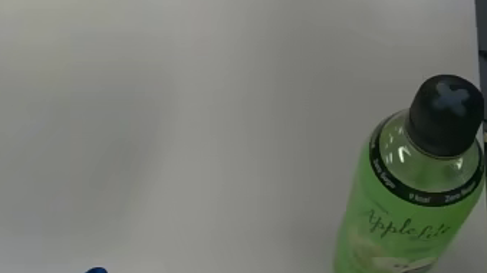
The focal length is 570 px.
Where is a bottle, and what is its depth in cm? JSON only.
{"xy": [413, 184], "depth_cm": 25.9}
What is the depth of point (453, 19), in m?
0.56
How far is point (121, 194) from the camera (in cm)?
42.8
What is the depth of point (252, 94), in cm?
49.0
